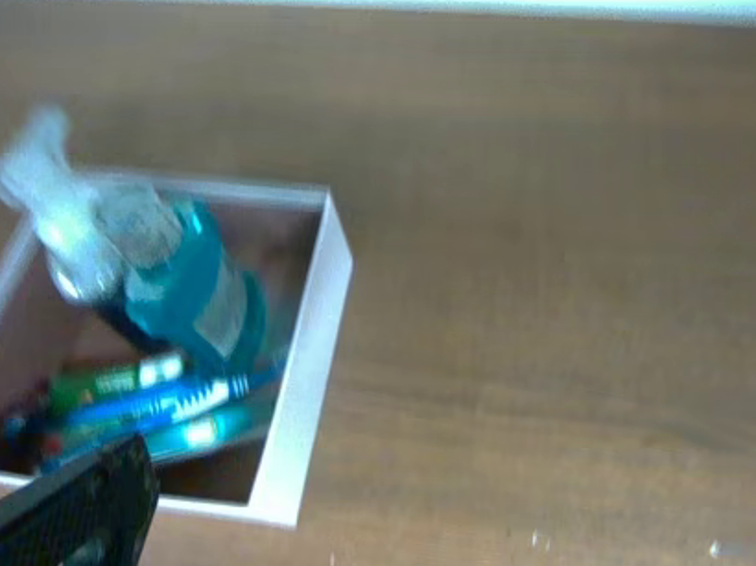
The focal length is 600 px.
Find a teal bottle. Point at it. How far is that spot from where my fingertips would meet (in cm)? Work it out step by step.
Where the fingertips would meet: at (439, 467), depth ≈ 9.5 cm
Teal bottle: at (194, 295), depth ≈ 33.3 cm
Ahead = object depth - fingertip depth = 33.3 - 9.5 = 23.8 cm
Right of the fingertips ≈ -13.7 cm
Down from the fingertips ≈ -0.8 cm
Distance = √(ahead² + right² + down²) = √(23.8² + (-13.7)² + (-0.8)²) = 27.5 cm
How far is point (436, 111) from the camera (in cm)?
54.3
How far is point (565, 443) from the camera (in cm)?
39.5
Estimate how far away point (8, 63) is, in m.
0.594
